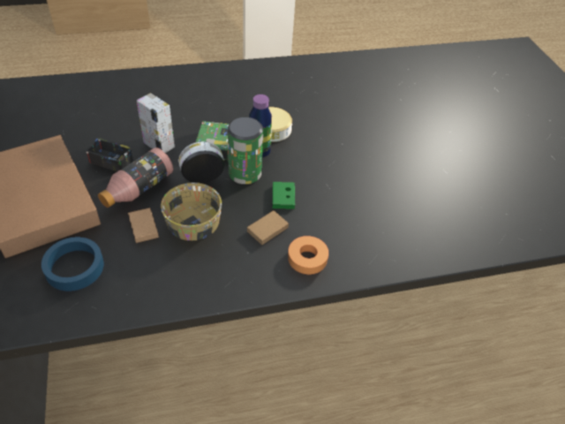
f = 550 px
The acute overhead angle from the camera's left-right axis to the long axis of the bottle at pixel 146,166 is 52 degrees.
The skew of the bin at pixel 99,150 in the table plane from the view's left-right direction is 20 degrees.
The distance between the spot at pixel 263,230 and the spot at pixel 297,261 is 9.4 cm.
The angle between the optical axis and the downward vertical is 43 degrees.
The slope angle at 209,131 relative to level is 0 degrees.
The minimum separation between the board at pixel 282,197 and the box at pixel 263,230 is 1.8 cm.
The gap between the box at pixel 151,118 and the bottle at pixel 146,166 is 3.3 cm.
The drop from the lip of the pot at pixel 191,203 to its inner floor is 4.2 cm.
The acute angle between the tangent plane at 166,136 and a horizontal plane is 90 degrees.
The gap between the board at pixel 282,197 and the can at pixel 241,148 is 3.2 cm.
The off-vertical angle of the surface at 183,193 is 7 degrees.
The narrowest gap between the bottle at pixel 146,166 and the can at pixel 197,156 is 1.4 cm.
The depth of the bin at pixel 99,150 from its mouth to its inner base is 2.6 cm.
